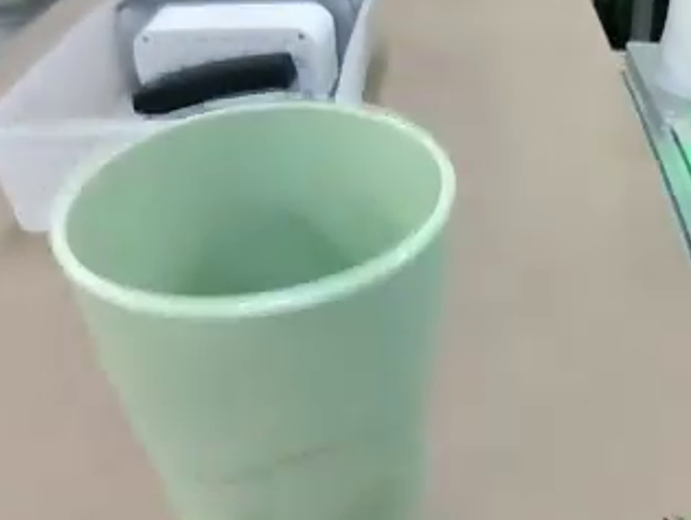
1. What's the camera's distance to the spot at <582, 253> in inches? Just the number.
15.8
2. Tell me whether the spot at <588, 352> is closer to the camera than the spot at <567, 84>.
Yes.
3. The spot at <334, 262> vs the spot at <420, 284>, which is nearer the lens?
spot at <420, 284>
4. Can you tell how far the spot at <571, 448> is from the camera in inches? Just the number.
11.8
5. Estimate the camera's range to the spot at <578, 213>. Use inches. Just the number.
17.0
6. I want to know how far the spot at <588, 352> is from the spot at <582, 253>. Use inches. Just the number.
2.9
